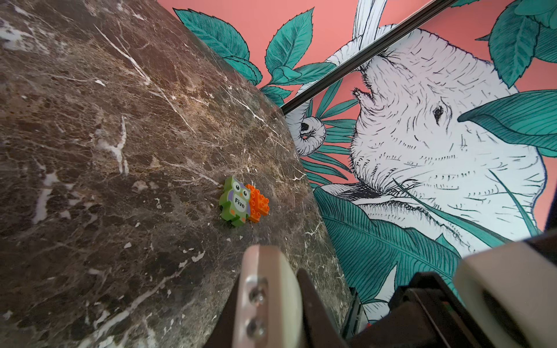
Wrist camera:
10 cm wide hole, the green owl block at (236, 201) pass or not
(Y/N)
Y
